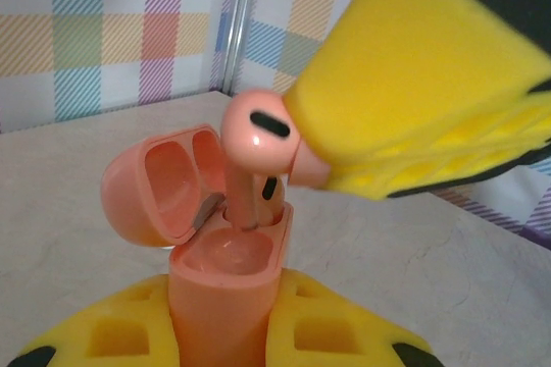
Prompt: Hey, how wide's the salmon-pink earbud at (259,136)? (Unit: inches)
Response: 0.5

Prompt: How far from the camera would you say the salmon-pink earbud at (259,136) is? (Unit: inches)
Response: 2.6

